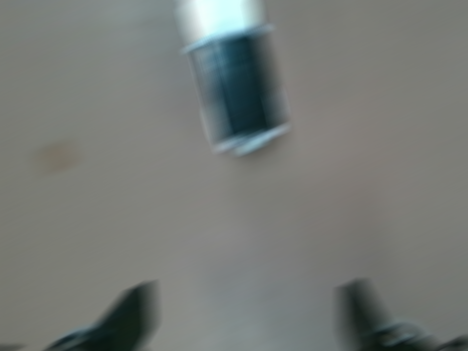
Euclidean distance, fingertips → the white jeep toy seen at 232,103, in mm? Around 141 mm.
